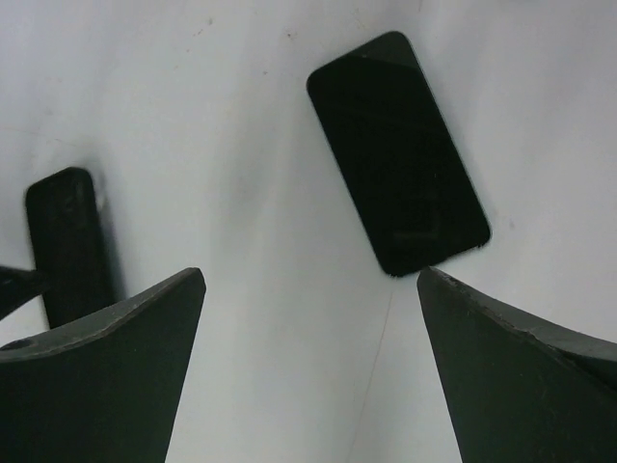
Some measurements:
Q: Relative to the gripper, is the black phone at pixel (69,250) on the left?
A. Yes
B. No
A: A
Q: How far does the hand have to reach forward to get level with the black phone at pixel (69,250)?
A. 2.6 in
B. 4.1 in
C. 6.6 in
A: B
